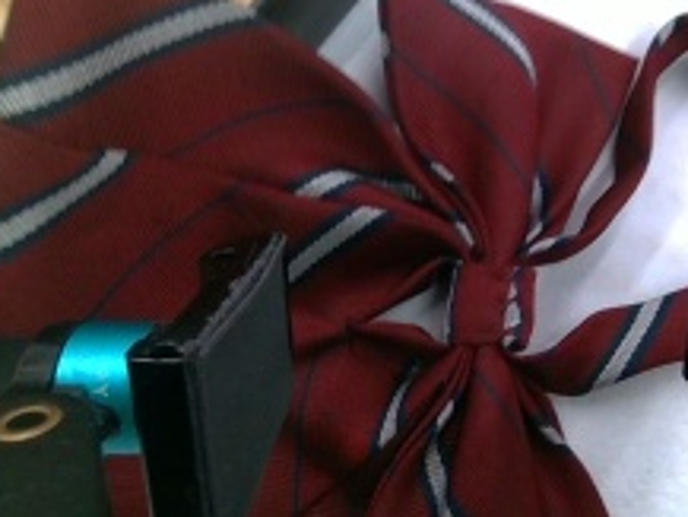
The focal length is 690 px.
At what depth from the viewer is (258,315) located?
85 mm

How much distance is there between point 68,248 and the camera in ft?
0.366

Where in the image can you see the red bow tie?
(388,280)

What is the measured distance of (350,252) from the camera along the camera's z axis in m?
0.129

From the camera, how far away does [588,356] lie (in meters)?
0.123

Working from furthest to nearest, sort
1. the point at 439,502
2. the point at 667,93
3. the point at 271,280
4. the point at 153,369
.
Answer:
the point at 667,93 → the point at 439,502 → the point at 271,280 → the point at 153,369

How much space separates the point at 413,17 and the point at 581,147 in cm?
4.3

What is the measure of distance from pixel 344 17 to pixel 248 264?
8.7 centimetres

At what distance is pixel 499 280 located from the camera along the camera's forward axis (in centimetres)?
12.2

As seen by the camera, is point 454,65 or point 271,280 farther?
point 454,65

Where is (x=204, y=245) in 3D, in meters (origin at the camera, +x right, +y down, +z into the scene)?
(-0.024, -0.002, 0.126)

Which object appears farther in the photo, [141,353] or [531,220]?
[531,220]

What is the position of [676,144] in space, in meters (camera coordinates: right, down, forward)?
(0.072, -0.025, 0.140)

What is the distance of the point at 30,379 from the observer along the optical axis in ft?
0.251

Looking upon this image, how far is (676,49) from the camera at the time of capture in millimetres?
137

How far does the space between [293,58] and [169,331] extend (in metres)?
0.065

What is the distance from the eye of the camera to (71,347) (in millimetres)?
78

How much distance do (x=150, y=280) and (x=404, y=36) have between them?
66 mm
